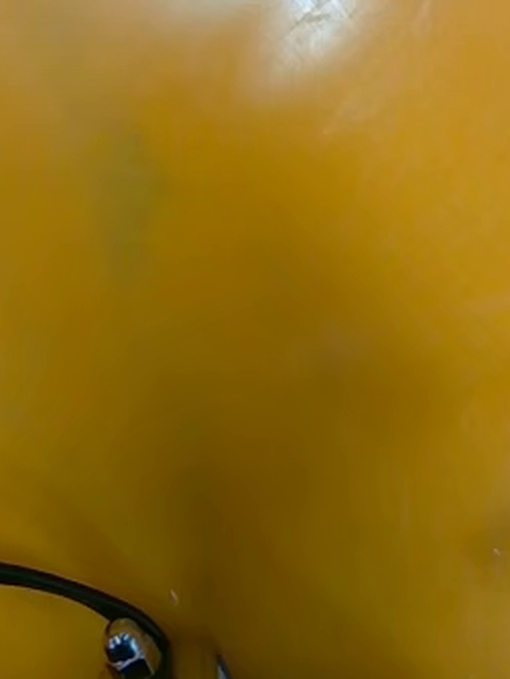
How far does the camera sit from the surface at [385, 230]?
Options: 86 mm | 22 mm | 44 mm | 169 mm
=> 86 mm
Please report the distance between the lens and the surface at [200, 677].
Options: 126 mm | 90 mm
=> 90 mm
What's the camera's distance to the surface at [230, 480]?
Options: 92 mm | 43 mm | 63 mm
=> 92 mm
